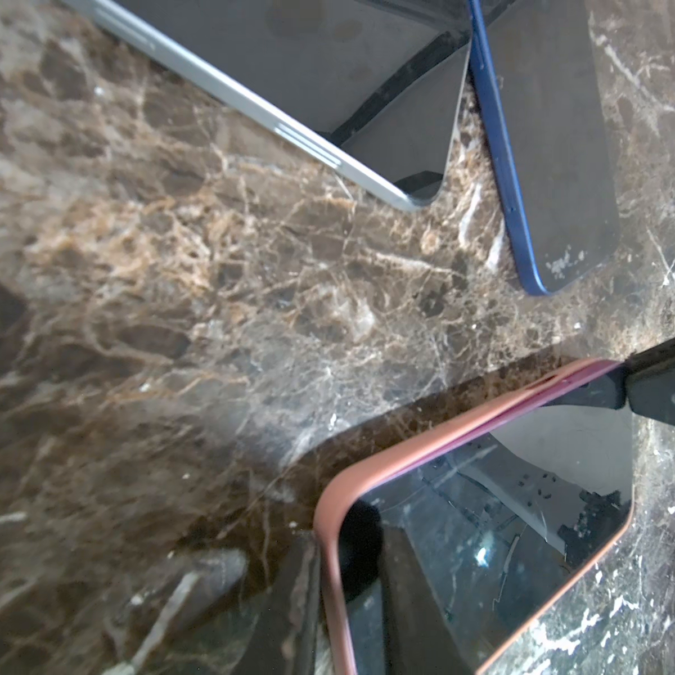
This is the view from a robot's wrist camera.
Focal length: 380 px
Operator: Am I supposed to move up or down in my camera frame to point at the blue-edged phone?
A. up
B. down
Robot: A.
Operator: Across and up/down, how far is the pink phone case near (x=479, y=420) from where the TCP is pointing?
A. left by 1.6 inches; up by 0.6 inches
B. right by 1.6 inches; up by 0.6 inches
Robot: B.
Operator: Quick one: lateral offset from the jaws to the blue-edged phone?
A. left by 2.7 inches
B. right by 2.7 inches
Robot: B.
Operator: Quick check: fingertips to the pink phone case, along the approach axis, how far?
A. 2.1 inches
B. 1.2 inches
Robot: B.
